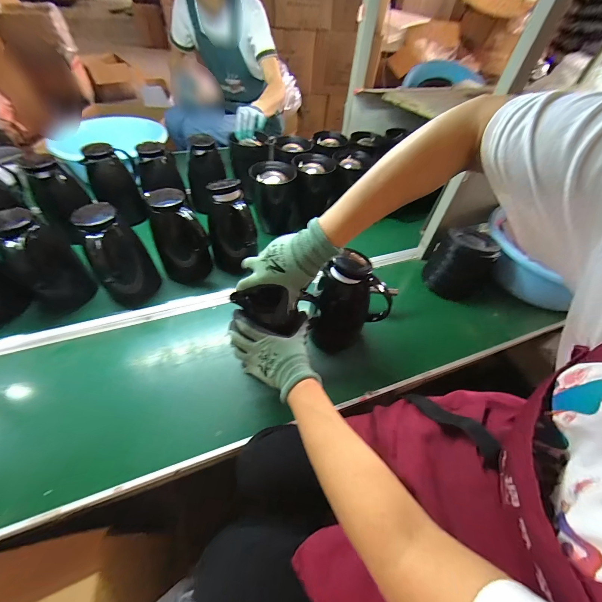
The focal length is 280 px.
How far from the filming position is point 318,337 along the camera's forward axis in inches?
24.11

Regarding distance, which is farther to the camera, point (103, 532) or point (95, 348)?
point (95, 348)

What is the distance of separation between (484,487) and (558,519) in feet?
0.59

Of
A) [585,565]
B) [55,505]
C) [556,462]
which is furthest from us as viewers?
[55,505]

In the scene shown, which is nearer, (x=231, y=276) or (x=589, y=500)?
(x=589, y=500)

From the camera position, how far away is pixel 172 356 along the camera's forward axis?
624mm

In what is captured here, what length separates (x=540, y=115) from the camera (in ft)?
0.83

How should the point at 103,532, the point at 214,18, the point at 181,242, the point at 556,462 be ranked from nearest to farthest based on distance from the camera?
the point at 556,462 < the point at 103,532 < the point at 181,242 < the point at 214,18

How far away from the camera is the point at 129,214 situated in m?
0.93

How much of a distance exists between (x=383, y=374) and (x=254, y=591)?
417 millimetres

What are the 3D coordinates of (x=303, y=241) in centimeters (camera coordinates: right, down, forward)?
(0.3, -8.0, 37.3)

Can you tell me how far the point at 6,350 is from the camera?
585 mm

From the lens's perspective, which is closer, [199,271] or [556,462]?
[556,462]

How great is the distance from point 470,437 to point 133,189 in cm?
105.8

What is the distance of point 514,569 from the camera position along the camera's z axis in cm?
29.0

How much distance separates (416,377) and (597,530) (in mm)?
444

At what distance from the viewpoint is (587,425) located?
0.701 feet

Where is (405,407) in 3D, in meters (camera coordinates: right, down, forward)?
(0.199, 0.202, 0.529)

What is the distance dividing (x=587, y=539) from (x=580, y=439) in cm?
7.1

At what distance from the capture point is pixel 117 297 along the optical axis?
0.69 m

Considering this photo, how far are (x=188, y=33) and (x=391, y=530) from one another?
5.473ft

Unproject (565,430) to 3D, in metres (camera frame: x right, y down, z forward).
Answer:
(0.219, 0.107, 0.230)

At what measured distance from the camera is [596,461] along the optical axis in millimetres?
209
